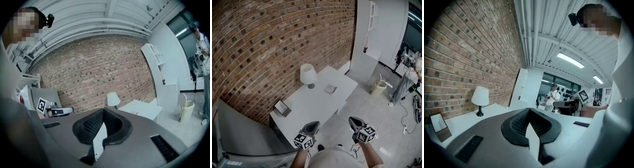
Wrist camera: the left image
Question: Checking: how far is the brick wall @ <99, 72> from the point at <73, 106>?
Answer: about 80.3 centimeters

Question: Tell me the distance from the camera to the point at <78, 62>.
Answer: about 86.2 centimeters

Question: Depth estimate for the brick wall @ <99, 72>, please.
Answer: about 90.5 centimeters

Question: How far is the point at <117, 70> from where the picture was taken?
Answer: about 96.2 centimeters

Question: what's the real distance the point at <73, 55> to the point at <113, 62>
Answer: about 86.7 centimeters

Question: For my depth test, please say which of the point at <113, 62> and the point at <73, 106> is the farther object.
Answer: the point at <113, 62>

